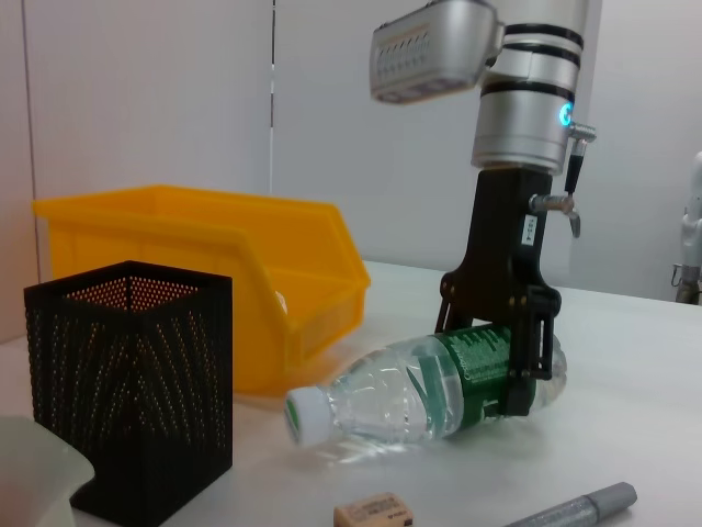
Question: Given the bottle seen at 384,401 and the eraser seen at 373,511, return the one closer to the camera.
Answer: the eraser

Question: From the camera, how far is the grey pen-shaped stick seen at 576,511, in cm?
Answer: 33.2 centimetres

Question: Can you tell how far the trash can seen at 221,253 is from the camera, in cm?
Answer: 43.9 centimetres

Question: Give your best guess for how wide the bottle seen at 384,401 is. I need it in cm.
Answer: 5.7 centimetres

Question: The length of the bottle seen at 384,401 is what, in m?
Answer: 0.138 metres

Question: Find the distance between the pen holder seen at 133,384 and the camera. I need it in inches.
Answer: 11.9 inches

